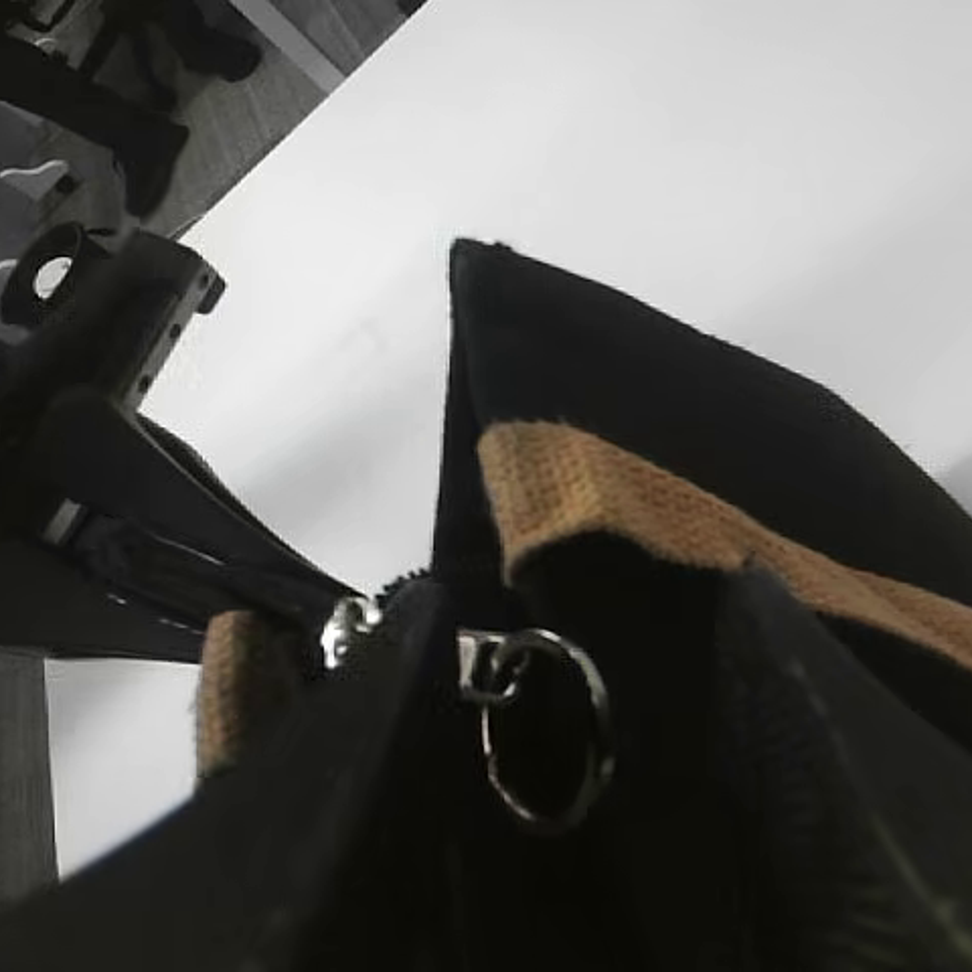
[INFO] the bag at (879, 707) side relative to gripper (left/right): Right.
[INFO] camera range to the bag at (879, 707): 89 millimetres.
